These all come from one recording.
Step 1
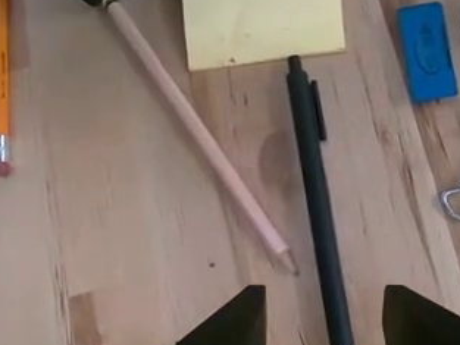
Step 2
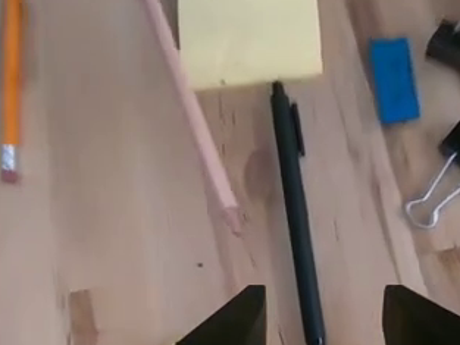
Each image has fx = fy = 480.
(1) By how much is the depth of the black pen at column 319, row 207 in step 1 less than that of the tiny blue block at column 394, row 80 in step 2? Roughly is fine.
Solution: 3 centimeters
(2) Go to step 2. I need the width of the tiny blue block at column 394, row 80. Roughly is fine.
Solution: 2 centimeters
